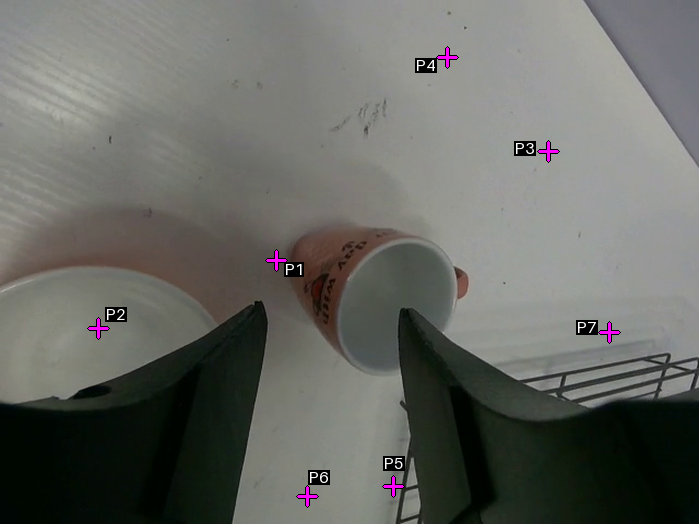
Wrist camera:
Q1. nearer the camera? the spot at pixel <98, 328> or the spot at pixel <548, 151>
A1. the spot at pixel <98, 328>

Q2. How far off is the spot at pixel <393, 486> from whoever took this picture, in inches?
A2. 13.9 inches

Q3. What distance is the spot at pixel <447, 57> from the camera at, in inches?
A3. 11.0 inches

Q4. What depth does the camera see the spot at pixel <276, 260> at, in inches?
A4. 10.1 inches

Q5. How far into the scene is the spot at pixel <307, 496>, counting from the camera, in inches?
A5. 12.3 inches

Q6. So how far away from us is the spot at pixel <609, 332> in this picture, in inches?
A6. 18.0 inches

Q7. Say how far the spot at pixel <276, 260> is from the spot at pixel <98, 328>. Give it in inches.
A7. 3.9 inches

